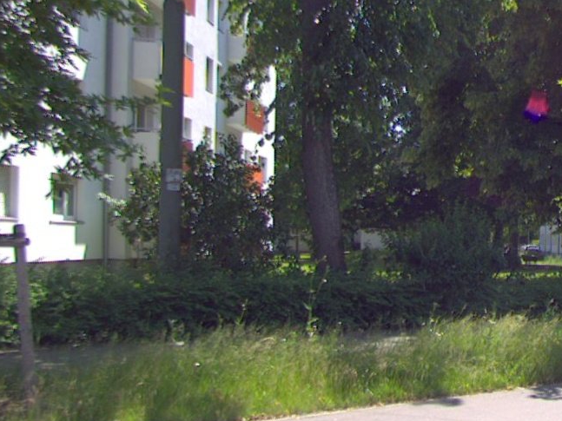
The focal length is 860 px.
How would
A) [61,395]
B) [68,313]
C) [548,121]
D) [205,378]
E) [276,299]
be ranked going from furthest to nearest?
[548,121]
[276,299]
[68,313]
[205,378]
[61,395]

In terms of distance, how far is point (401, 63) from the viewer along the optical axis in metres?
12.7

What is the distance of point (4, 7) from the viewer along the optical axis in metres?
7.30

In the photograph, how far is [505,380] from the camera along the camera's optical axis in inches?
317

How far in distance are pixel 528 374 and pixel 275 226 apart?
22.5ft

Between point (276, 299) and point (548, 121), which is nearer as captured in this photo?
point (276, 299)

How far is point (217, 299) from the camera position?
1160 centimetres

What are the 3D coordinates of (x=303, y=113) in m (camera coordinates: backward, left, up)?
(-13.31, -0.38, 1.41)

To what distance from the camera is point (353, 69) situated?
12941mm

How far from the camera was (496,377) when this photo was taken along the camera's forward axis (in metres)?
8.00

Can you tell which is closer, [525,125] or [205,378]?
[205,378]

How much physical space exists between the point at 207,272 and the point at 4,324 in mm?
2679

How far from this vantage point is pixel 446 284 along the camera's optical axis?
1370cm

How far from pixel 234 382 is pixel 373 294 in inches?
222

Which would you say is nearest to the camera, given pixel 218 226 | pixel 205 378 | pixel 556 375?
pixel 205 378

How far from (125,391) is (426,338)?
3022 mm

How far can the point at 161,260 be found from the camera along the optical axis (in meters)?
12.1

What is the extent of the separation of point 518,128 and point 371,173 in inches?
2030

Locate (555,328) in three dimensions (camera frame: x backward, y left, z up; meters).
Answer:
(-9.15, -3.00, -1.26)

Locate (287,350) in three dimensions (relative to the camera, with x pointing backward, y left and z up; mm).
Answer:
(-7749, -75, -1184)

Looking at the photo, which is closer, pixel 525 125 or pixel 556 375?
pixel 556 375

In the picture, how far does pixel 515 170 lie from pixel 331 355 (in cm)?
1142

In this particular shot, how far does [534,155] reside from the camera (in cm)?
1671
